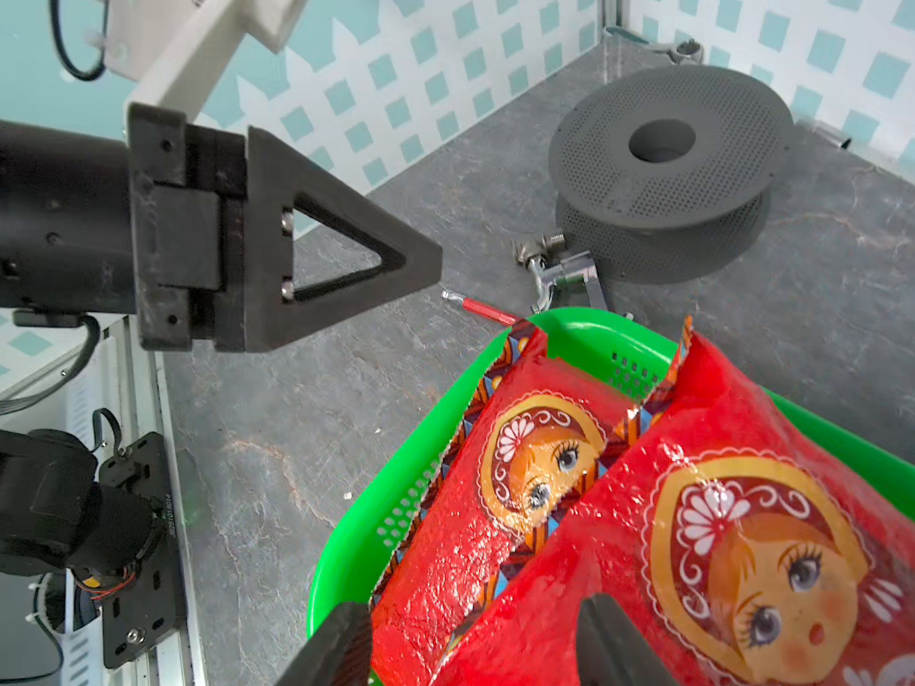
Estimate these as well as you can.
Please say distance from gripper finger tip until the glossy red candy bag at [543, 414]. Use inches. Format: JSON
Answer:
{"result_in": 5.8}
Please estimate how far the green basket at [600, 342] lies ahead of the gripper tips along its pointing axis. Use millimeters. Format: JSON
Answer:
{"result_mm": 220}
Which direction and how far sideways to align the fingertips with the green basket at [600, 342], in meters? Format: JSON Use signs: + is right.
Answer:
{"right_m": 0.083}
